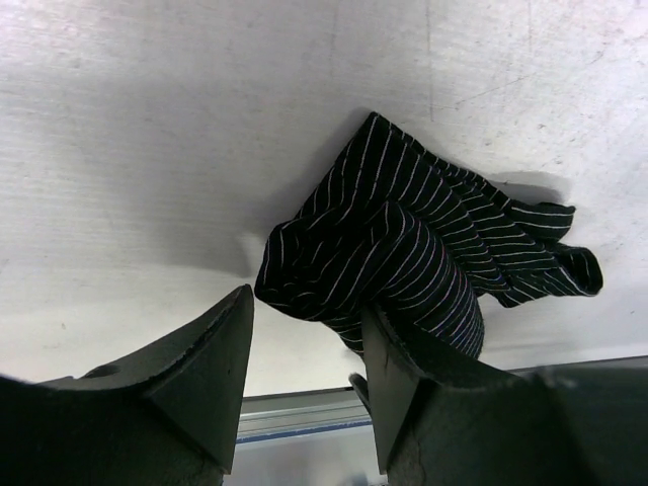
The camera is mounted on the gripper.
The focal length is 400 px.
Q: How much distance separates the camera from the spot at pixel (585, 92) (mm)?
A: It's 122 millimeters away.
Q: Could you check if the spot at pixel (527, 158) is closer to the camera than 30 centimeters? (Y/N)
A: Y
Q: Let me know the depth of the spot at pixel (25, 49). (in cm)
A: 8.1 centimeters.
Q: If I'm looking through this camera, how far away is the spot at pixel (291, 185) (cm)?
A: It's 12.6 centimeters away.
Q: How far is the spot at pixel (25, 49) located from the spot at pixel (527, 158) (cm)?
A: Looks like 14.6 centimeters.
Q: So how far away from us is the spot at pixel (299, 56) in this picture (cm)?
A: 9.4 centimeters, roughly.
